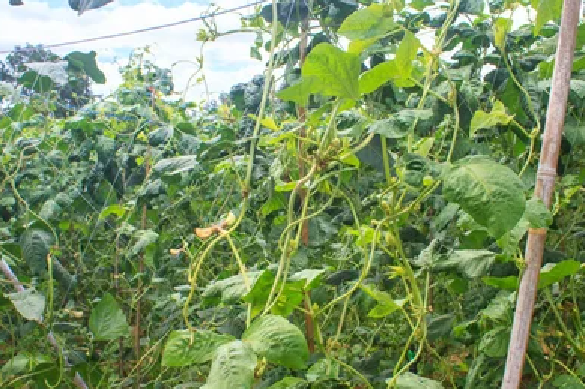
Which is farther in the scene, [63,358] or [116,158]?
[116,158]

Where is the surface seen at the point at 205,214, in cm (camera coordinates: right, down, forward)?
(-35, 8, 253)

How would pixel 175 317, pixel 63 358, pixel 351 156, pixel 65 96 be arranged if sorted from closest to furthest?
pixel 351 156, pixel 63 358, pixel 175 317, pixel 65 96

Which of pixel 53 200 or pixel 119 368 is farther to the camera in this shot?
pixel 119 368

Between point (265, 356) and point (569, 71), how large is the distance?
1.96 ft

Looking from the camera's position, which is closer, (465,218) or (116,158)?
(465,218)

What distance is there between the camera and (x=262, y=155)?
191 centimetres

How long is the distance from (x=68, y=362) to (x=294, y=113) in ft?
3.29

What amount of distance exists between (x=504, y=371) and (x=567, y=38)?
0.55m

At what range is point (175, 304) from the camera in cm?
217

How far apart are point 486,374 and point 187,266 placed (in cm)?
156

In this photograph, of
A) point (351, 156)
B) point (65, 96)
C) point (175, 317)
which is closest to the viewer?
point (351, 156)

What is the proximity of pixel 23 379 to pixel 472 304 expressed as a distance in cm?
119

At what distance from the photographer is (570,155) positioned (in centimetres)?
185

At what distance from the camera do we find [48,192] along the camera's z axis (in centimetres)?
231

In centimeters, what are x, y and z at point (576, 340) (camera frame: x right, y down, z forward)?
(61, 31, 136)

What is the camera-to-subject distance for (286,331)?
2.96 feet

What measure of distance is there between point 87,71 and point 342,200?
0.88 m

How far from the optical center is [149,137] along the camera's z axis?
2.02m

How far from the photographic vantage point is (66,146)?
246 centimetres

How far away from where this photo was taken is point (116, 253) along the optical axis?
2.29 m

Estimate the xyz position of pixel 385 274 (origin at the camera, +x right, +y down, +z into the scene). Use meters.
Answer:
(0.25, 0.22, 1.72)

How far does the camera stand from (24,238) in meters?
1.67
